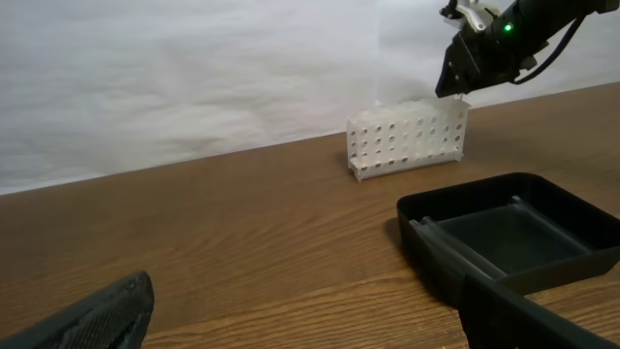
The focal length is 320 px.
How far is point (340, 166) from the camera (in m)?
0.536
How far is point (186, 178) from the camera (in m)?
0.554
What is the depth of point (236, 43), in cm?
54.3
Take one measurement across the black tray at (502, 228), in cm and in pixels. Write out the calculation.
True span ≈ 18.9 cm
Opposite edges: (413, 256), (608, 214)
Span in pixels = sqrt((608 - 413)^2 + (256 - 214)^2) = 199 px
